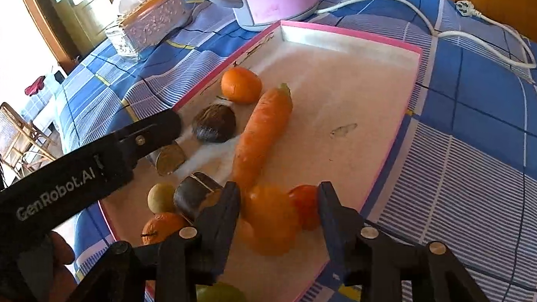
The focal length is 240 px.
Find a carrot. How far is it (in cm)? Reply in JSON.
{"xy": [267, 124], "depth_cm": 18.1}
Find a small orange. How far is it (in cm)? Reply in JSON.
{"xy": [241, 85], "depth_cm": 21.7}
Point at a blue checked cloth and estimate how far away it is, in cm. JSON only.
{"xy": [457, 189], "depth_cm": 13.6}
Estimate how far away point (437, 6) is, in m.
0.29
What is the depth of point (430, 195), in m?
0.14
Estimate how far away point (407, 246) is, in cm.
7.0
